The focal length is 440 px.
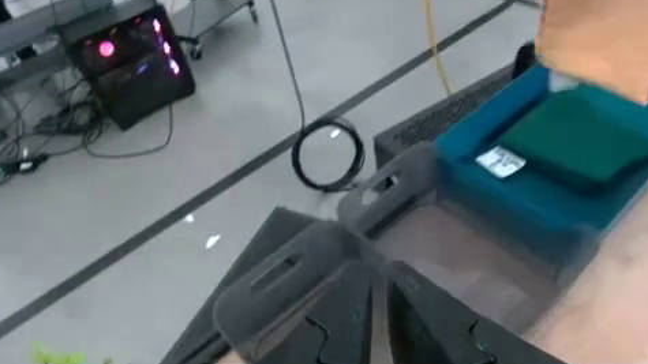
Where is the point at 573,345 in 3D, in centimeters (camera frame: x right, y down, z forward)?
(21.5, 14.1, 36.8)

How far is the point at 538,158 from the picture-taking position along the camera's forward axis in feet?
1.717

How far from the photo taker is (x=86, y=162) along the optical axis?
6.980 ft

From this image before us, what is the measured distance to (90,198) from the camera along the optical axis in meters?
1.928

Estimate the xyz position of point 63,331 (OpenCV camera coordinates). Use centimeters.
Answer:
(-86.9, 50.0, 145.6)

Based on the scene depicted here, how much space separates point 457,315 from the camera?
0.073 metres

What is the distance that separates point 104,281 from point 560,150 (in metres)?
1.558

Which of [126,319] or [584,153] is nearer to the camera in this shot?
[584,153]

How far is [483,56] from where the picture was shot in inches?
87.61

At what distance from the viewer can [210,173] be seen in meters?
1.905

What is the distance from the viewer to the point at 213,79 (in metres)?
2.498

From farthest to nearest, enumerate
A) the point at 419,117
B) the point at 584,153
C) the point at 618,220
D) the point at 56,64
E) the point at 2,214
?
the point at 56,64, the point at 2,214, the point at 419,117, the point at 584,153, the point at 618,220

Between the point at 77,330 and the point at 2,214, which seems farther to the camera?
the point at 2,214

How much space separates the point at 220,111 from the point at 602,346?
2.095m

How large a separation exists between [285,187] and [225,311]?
55.09 inches

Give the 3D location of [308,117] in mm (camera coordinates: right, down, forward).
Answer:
(-70, -299, 2087)

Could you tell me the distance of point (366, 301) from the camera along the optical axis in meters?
0.082

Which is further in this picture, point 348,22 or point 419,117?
point 348,22

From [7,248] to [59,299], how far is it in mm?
447

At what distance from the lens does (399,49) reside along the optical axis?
2.401 metres

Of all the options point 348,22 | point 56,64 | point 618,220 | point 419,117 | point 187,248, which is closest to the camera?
point 618,220

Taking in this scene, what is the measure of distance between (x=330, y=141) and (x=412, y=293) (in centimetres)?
181.4

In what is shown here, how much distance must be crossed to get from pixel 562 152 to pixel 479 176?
166 mm
